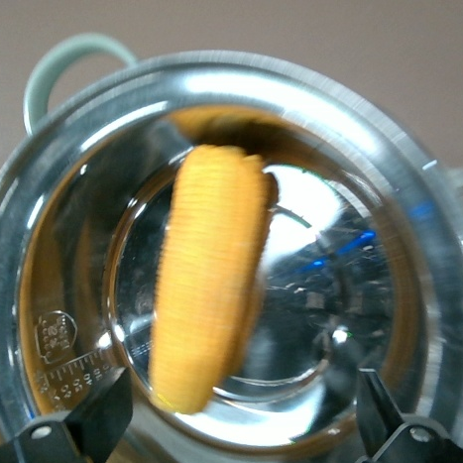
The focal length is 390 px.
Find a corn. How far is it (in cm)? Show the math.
Pixel: (206, 279)
Edges: (185, 414), (231, 147)
Span in pixels = √((231 − 185)² + (414 − 147)²) = 271 px
Physical span ≈ 13.4 cm
Depth = focal length × physical span ÷ span in pixels = 390 × 13.4 ÷ 271 = 19.3 cm
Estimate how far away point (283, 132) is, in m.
0.185
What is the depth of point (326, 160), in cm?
19.4
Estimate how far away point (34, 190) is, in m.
0.187
